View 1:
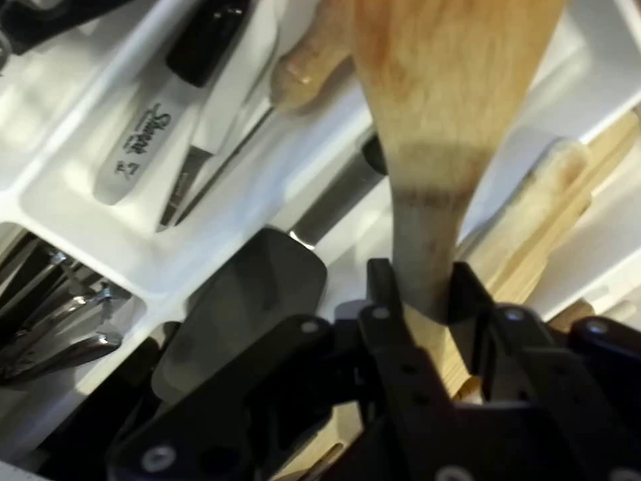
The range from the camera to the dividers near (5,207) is 23.8 cm.
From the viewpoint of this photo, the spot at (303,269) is 31.9 cm away.
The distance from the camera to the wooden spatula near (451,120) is 13.1 cm.
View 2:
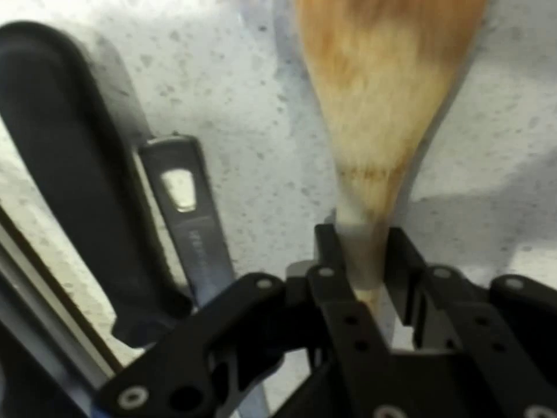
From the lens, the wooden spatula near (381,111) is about 13.0 cm away.
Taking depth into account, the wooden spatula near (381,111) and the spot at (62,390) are 17.1 cm apart.
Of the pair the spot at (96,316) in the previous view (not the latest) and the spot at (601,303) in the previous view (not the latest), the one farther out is the spot at (601,303) in the previous view (not the latest).
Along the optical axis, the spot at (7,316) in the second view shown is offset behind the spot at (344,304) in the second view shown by 5.7 cm.
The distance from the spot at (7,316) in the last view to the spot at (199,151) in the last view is 9.6 cm.
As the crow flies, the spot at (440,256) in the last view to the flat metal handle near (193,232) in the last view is 10.6 cm.
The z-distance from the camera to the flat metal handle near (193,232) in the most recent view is 17.0 cm.
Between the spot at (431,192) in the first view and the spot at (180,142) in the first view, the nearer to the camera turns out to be the spot at (431,192) in the first view.
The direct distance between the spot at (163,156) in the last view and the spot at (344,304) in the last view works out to 8.7 cm.
